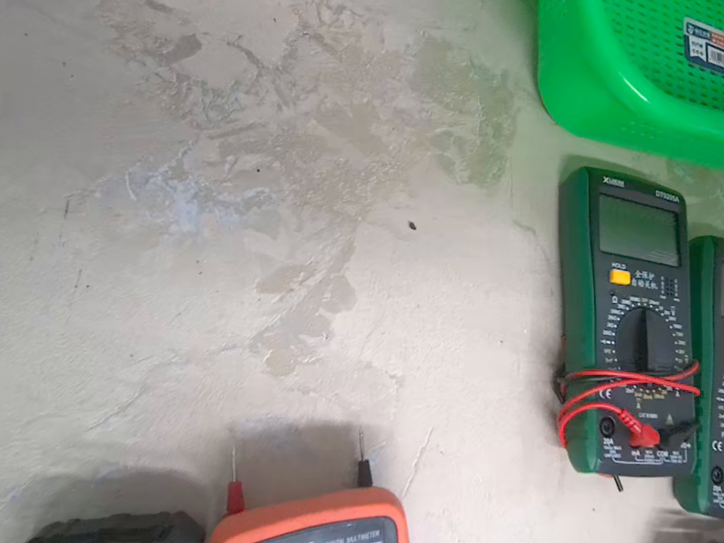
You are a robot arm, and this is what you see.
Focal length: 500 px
What's the range from the camera to the blue-and-white label seen at (709, 48)? Tell me briefly. Around 0.34 m.
What's the range from the camera to the spot at (465, 316)? Tell me briefly. Around 0.28 m.
What's the range from the camera to the spot at (88, 355)? Tell me briefly. Around 0.25 m.
